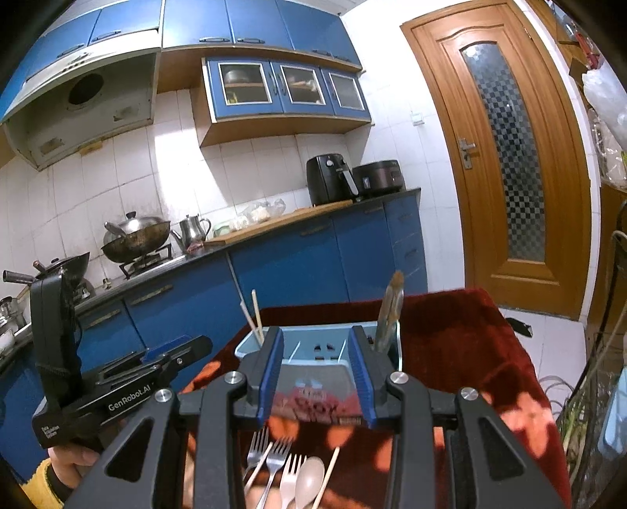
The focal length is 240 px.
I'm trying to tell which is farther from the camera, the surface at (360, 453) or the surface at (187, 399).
The surface at (360, 453)
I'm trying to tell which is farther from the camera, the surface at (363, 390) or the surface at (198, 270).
The surface at (198, 270)
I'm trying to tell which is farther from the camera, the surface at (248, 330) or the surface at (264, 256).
The surface at (264, 256)
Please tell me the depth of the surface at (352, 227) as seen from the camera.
108.2 cm
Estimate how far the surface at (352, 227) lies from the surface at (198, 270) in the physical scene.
69.1 cm
